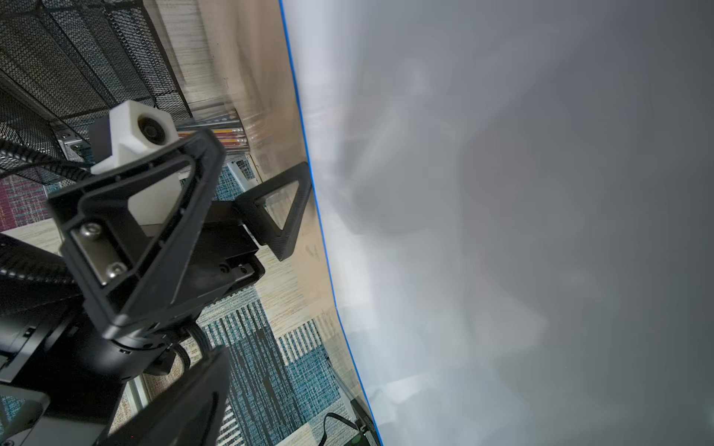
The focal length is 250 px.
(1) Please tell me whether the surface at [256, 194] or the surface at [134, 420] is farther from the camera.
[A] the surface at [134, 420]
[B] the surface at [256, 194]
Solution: [B] the surface at [256, 194]
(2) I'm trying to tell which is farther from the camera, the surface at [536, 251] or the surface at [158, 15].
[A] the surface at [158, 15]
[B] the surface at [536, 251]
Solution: [A] the surface at [158, 15]
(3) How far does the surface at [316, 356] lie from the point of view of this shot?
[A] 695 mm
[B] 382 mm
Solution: [A] 695 mm
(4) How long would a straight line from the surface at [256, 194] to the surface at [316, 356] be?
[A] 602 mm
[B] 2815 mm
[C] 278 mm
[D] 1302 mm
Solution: [A] 602 mm
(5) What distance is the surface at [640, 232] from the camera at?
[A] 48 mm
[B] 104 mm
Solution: [A] 48 mm
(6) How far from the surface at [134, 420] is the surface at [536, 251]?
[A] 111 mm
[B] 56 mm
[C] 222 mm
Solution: [A] 111 mm
